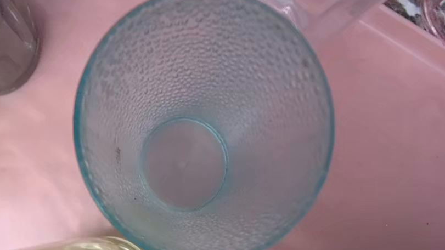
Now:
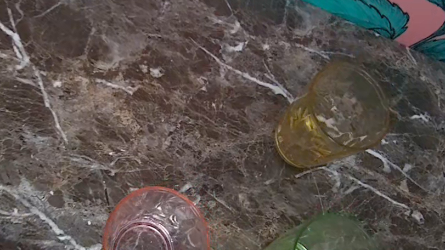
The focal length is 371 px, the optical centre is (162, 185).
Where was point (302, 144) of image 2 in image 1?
out of view
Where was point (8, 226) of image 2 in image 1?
out of view
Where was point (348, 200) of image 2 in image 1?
out of view
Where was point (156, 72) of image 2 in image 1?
out of view
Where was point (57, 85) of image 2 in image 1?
out of view
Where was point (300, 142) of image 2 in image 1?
out of view
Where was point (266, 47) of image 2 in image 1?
out of view
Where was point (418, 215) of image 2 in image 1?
out of view
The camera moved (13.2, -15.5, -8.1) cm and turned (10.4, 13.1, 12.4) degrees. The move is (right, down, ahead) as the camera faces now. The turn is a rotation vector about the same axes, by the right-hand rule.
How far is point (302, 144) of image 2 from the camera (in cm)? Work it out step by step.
Match in image 1: out of view, so can't triangulate
Depth ≈ 37.4 cm
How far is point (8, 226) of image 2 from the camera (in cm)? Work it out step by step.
Match in image 1: out of view, so can't triangulate
Depth ≈ 35.0 cm
